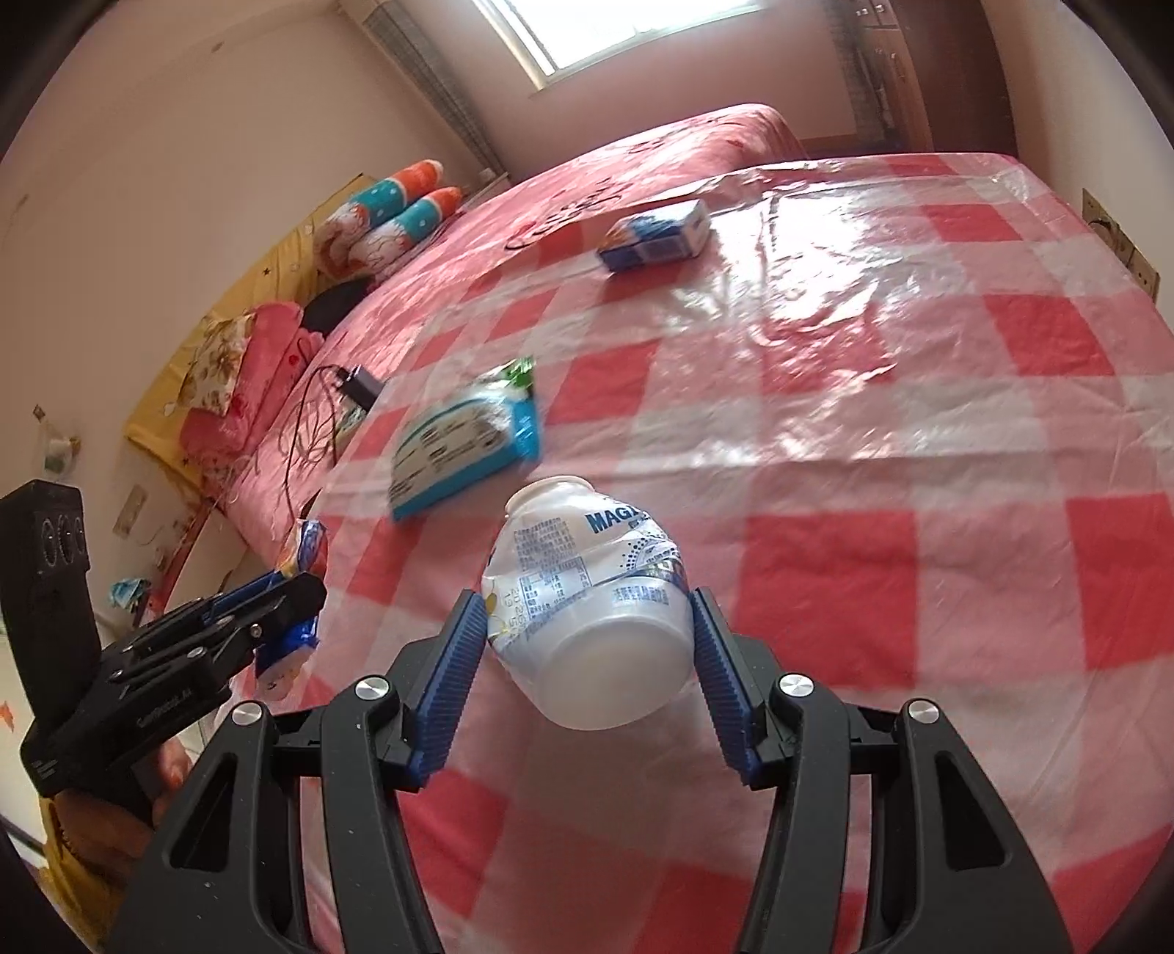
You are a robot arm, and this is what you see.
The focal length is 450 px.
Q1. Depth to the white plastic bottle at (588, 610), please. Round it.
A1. Roughly 10 cm from the viewpoint.

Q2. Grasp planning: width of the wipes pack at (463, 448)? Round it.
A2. roughly 5 cm

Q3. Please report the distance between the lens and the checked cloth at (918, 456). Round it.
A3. Estimated at 12 cm.

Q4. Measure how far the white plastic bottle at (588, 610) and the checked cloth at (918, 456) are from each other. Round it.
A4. About 12 cm.

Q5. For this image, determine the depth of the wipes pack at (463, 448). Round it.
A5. Approximately 22 cm.

